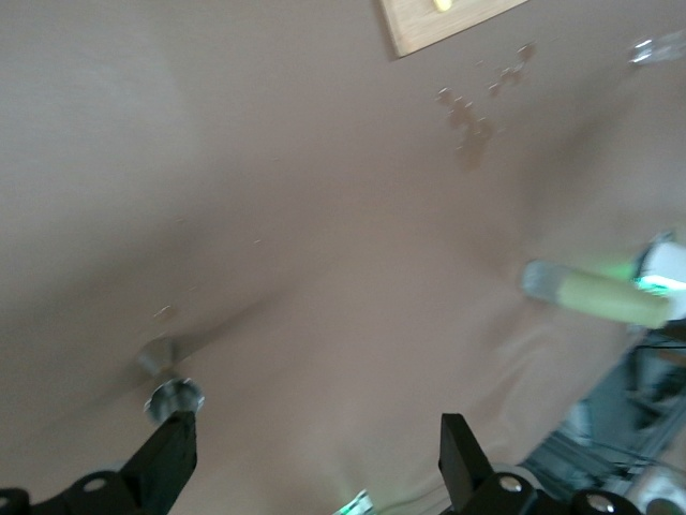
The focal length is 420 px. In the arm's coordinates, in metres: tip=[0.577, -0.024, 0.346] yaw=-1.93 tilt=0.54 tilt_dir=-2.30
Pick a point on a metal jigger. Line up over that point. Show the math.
Metal jigger: at (155, 362)
Going straight down, the gripper lands at: (182, 247)
Error right in the picture: about -0.046 m
Error up in the picture: about -0.127 m
Picture right, in the arm's axes = (cos(yaw), sin(yaw)) = (cos(-1.93), sin(-1.93)) = (-0.352, -0.936)
Picture up, in the arm's axes = (-sin(yaw), cos(yaw)) = (0.936, -0.352)
Move = error right * picture right + error up * picture up = -0.046 * (-0.352, -0.936) + (-0.127) * (0.936, -0.352) = (-0.103, 0.088) m
New position = tip + move = (0.577, -0.024) + (-0.103, 0.088) = (0.474, 0.064) m
Distance to move = sqrt((-0.103)^2 + 0.088^2) = 0.135 m
Lined up already (within 0.02 m)? 0.135 >= 0.02, so no
